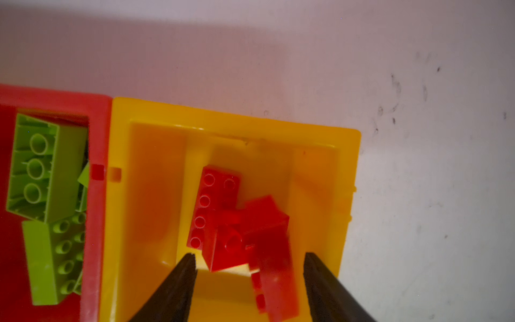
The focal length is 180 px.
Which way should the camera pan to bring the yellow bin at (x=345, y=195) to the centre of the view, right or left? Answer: right
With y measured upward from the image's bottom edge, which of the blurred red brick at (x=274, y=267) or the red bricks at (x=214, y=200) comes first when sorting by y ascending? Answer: the blurred red brick
